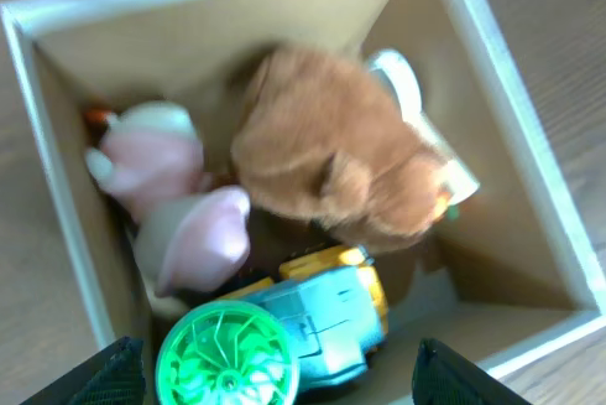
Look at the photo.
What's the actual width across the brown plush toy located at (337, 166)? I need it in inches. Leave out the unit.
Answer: 2.8
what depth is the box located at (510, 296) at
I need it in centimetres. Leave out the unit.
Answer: 20.7
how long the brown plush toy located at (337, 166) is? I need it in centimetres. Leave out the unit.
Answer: 10.2
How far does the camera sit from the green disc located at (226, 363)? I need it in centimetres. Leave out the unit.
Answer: 14.3
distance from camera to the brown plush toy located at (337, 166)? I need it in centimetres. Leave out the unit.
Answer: 17.0
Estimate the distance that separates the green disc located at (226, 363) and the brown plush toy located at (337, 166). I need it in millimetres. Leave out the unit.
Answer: 90
